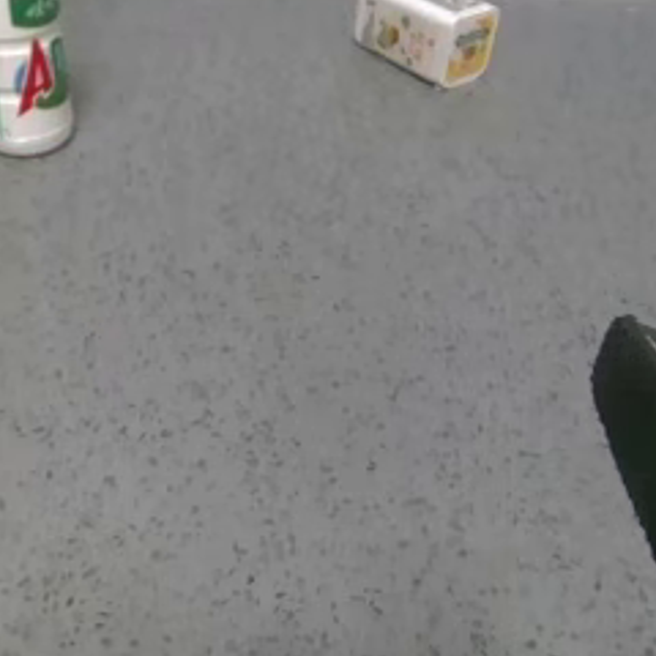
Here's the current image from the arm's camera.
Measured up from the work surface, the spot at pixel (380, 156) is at 0.0 centimeters.
